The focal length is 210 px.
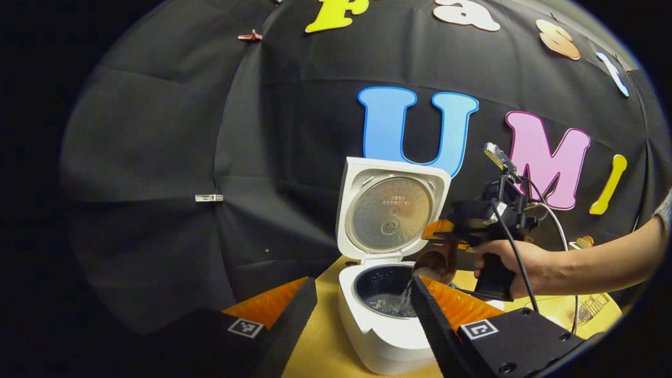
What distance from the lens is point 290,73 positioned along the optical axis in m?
0.60

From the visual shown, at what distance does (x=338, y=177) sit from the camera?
64.7cm

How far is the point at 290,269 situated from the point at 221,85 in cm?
86.3

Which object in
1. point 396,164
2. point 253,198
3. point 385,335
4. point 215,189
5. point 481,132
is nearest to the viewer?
point 385,335

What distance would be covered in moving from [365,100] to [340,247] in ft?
1.47

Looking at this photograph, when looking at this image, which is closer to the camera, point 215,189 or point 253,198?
point 215,189

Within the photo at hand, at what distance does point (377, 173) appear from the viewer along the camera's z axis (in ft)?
1.24

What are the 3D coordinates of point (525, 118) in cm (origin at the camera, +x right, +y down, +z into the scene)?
(51.9, -23.1, 36.4)

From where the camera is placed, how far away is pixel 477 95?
415 millimetres

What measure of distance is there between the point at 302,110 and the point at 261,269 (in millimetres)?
709

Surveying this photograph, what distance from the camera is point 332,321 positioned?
0.38m

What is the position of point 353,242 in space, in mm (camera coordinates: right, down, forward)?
(36, 132, 438)

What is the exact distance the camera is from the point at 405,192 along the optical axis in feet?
1.35

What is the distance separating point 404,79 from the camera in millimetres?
483

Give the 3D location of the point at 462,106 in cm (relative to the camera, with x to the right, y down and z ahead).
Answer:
(33.4, -25.9, 44.2)

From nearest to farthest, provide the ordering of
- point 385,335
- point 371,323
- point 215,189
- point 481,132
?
point 385,335 → point 371,323 → point 481,132 → point 215,189

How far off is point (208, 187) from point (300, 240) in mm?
419

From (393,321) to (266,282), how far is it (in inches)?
27.06

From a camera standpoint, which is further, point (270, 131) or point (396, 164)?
point (270, 131)

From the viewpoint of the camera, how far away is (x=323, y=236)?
0.79 metres

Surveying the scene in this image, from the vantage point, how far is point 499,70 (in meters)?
0.36

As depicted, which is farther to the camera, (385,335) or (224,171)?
(224,171)

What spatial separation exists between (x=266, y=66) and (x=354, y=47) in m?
0.34
